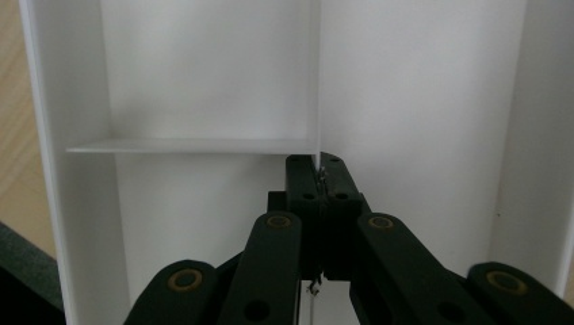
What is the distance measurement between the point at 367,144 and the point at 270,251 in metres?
0.085

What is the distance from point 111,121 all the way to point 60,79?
0.039m

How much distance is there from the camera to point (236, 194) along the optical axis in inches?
5.50

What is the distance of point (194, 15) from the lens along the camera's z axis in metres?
0.117

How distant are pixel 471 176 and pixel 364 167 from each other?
50mm

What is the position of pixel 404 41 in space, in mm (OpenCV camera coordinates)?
(47, -49, 119)

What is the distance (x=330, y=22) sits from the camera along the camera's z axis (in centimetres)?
11.5

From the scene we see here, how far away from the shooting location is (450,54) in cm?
12.1

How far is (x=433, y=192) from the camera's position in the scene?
0.139 meters

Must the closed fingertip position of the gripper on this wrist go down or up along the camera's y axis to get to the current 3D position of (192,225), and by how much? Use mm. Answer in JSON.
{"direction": "down", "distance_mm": 24}

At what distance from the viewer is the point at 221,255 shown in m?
0.152

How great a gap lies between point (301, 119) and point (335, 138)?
1.7cm

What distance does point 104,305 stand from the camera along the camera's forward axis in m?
0.138

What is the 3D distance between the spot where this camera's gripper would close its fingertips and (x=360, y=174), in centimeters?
3.3

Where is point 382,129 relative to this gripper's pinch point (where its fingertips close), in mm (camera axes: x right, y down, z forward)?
(33, -22, 17)

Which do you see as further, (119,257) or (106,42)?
(119,257)

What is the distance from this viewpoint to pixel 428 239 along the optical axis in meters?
0.148

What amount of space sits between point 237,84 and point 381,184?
80 millimetres

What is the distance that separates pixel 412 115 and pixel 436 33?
0.111 ft

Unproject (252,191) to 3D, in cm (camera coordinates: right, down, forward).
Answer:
(-1.6, 1.4, 13.9)

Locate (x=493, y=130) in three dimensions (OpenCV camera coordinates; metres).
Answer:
(0.091, -0.014, 0.129)

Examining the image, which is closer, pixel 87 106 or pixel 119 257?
pixel 87 106

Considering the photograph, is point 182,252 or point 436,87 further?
point 182,252

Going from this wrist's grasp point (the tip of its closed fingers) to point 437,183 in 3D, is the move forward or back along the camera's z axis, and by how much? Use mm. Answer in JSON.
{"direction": "forward", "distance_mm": 24}

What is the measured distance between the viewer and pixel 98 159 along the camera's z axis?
127 millimetres
